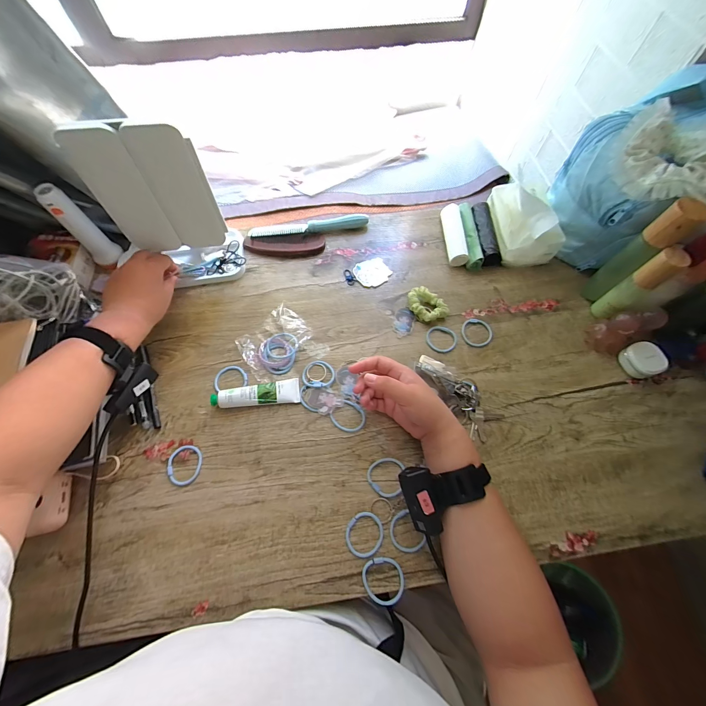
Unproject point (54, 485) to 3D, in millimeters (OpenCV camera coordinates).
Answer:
(-364, 162, 379)

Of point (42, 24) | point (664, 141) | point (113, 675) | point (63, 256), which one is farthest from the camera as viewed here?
point (63, 256)

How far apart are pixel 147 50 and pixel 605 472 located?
142.2 centimetres

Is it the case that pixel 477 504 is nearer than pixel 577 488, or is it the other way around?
pixel 477 504

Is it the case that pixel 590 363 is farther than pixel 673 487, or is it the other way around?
pixel 590 363

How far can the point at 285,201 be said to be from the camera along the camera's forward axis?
810 millimetres

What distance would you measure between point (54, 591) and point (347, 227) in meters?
0.65

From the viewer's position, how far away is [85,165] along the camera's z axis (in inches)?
14.61

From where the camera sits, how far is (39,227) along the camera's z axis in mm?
513

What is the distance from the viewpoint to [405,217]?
61.0 centimetres

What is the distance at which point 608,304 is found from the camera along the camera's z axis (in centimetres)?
49.5

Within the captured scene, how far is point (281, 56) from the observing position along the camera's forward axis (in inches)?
36.86

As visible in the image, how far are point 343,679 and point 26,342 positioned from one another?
1.730 ft

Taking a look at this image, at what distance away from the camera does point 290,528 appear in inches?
15.28

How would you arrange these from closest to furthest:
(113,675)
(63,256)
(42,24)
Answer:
(113,675)
(42,24)
(63,256)

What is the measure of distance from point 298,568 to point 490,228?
0.60 metres

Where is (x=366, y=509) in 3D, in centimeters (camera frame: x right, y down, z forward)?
(1.7, 20.2, 40.0)

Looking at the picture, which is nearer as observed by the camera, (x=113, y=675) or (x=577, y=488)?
(x=113, y=675)

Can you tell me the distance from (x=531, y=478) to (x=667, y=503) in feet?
0.53

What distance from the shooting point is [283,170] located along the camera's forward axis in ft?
2.80

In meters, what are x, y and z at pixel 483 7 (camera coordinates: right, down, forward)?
(0.379, -1.002, 0.902)

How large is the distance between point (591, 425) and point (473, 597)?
11.43 inches

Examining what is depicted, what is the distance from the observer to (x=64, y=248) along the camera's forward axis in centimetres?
51.2
